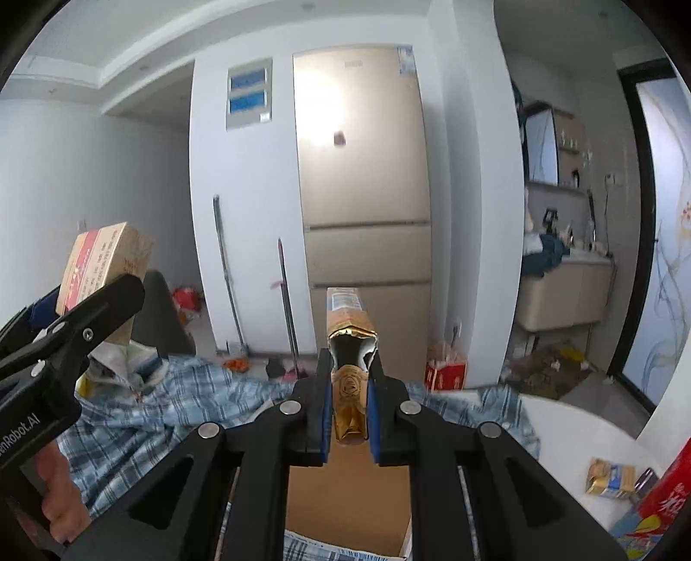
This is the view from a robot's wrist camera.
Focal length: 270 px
[request] Depth order question: does the point at (346, 225) come after the point at (274, 74) going away from the camera?
[reply] No.
[request] Estimate the distance between the camera and the point at (297, 219). No need to be exact.
[reply] 154 centimeters.
[request] What distance is the point at (387, 226) from the camera at? No need to be exact.
[reply] 102 centimeters.
